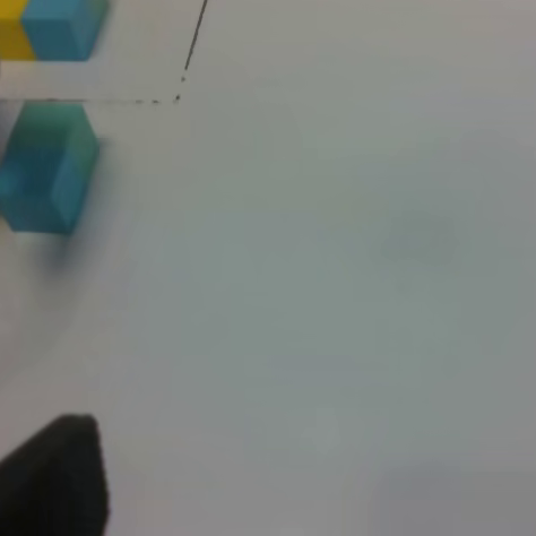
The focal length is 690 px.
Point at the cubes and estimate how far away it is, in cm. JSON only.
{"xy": [44, 175], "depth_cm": 42.3}
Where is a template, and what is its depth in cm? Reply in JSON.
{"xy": [54, 18], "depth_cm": 50.9}
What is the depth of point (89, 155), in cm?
46.6
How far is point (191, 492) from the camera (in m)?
0.342
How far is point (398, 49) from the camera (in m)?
0.538
